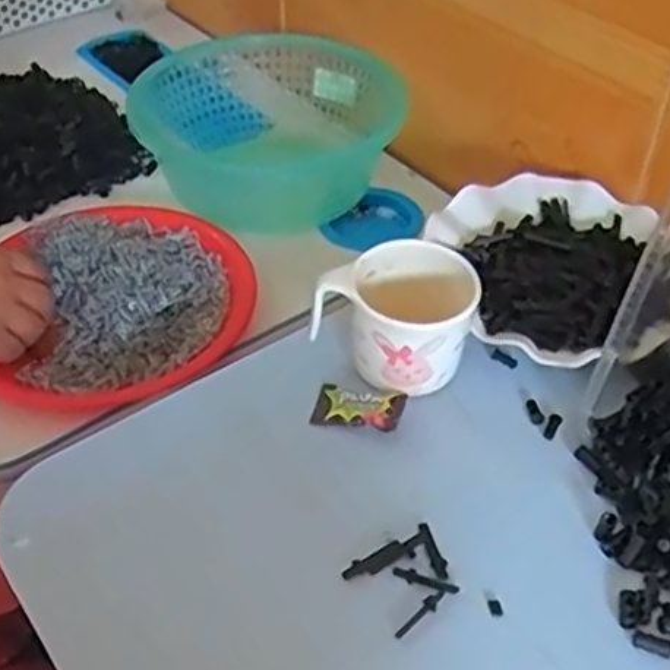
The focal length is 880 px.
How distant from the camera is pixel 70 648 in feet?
1.412

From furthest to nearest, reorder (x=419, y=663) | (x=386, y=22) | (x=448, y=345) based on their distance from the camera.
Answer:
(x=386, y=22), (x=448, y=345), (x=419, y=663)

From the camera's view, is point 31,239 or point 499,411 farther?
point 31,239

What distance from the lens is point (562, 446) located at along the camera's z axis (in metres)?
0.527

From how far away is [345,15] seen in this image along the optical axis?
91.2 centimetres

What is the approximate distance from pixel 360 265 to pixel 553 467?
0.165 m

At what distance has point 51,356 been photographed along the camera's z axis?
66.5 cm

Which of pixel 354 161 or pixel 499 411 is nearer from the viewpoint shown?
pixel 499 411

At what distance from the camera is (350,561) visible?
46.6 cm

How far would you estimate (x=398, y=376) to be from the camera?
53.0 cm

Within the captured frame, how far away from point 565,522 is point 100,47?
83.5cm

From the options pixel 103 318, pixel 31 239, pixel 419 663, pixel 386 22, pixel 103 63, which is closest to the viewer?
pixel 419 663

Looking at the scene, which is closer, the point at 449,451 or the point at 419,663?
the point at 419,663

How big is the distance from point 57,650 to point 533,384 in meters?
0.317

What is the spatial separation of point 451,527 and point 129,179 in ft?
1.689

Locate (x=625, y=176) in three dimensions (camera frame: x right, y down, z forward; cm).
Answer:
(21.9, -11.9, 66.9)

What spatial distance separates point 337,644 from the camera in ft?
1.434

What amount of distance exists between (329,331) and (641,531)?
22.3 cm

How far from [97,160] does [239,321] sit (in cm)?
28.6

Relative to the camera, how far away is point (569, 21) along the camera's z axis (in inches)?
25.52

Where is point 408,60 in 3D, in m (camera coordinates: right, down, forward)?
(0.066, -0.246, 0.793)

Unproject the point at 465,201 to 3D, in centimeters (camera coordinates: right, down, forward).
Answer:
(9.8, -10.0, 66.0)

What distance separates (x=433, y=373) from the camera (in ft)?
1.745
